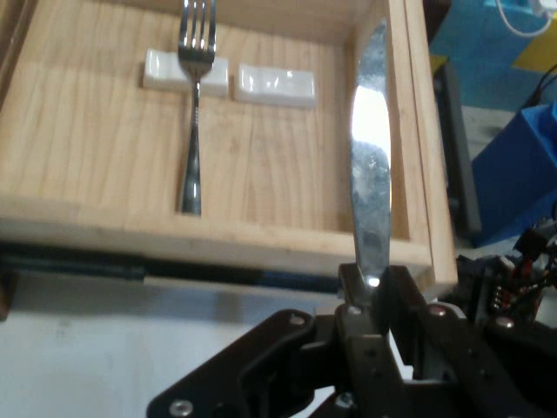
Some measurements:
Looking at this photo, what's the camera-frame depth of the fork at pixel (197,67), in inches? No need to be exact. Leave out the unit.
19
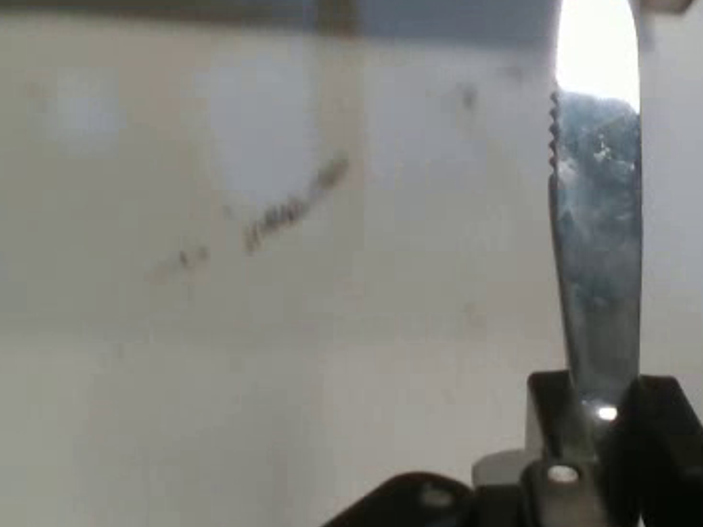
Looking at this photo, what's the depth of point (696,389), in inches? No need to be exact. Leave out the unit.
15
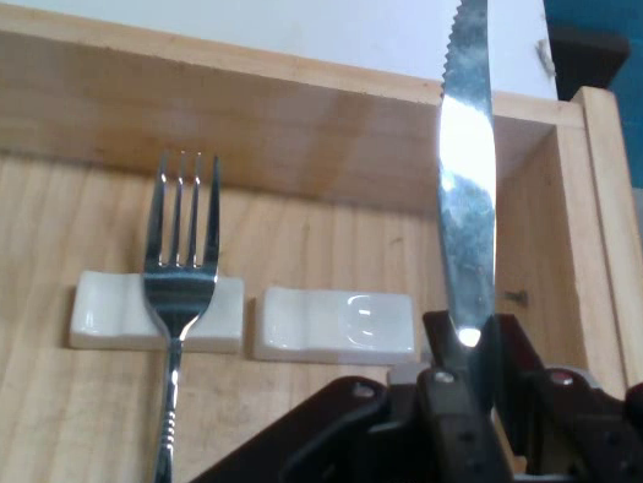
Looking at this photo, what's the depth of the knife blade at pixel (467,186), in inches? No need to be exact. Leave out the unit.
7
